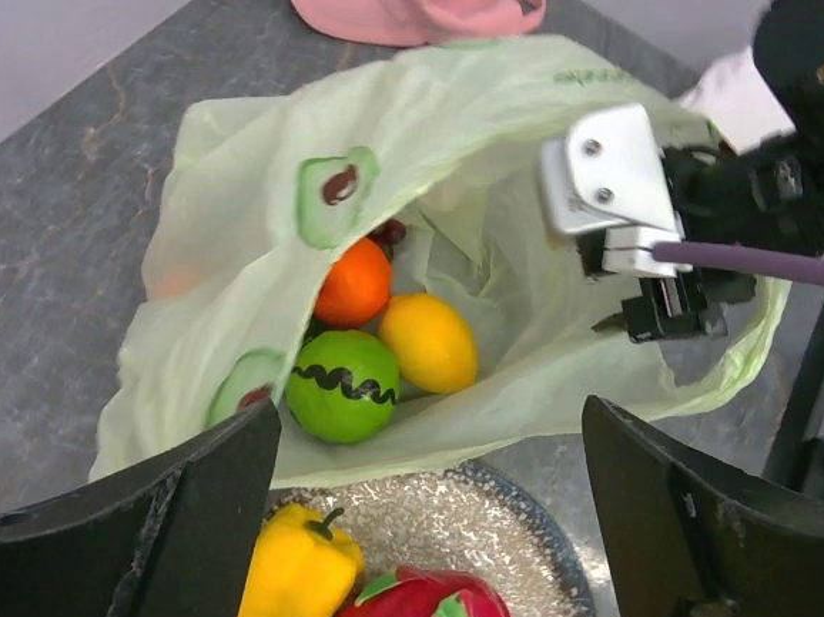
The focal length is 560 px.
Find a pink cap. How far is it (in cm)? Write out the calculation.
Location: (378, 22)
Edge pixels: (308, 23), (539, 23)
Apparent size = 539 − 308 = 231 px
Physical size ≈ 25.0 cm
Depth = focal length × physical size / apparent size = 560 × 25.0 / 231 = 60.6 cm
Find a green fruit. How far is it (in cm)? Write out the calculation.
Location: (344, 384)
Edge pixels: (325, 440), (364, 333)
Apparent size = √((364 − 325)² + (440 − 333)²) = 114 px
Physical size ≈ 7.8 cm
Depth = focal length × physical size / apparent size = 560 × 7.8 / 114 = 38.3 cm
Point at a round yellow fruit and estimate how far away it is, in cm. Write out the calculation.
Location: (429, 338)
Edge pixels: (398, 360), (465, 321)
Apparent size = √((465 − 398)² + (360 − 321)²) = 78 px
Physical size ≈ 6.1 cm
Depth = focal length × physical size / apparent size = 560 × 6.1 / 78 = 43.8 cm
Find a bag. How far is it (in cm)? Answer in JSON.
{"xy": [442, 127], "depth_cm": 24.8}
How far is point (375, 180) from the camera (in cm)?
24.7
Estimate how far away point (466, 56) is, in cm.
25.9
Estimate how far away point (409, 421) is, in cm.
40.4
